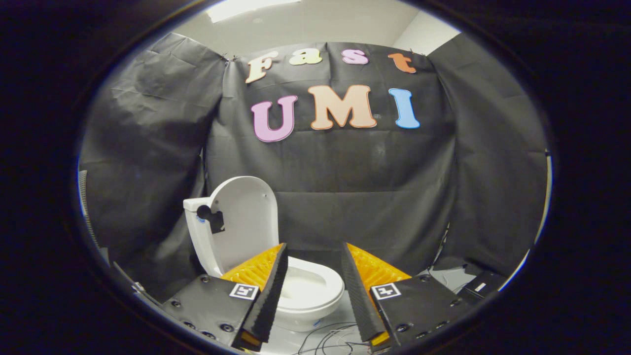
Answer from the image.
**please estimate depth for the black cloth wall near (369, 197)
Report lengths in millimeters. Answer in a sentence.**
From the viewpoint of this photo, the black cloth wall near (369, 197) is 824 mm away.

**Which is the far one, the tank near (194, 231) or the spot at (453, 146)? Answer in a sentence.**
Checking the tank near (194, 231) against the spot at (453, 146), the farther from the camera turns out to be the spot at (453, 146).

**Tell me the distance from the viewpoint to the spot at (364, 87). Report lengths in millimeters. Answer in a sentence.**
Measured from the camera, the spot at (364, 87) is 726 mm away.

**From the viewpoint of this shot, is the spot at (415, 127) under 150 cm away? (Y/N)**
Y.

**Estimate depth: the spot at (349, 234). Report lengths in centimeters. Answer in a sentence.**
Measured from the camera, the spot at (349, 234) is 84.7 cm away.

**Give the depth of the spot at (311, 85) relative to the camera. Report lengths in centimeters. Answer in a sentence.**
In this image, the depth of the spot at (311, 85) is roughly 77.3 cm.

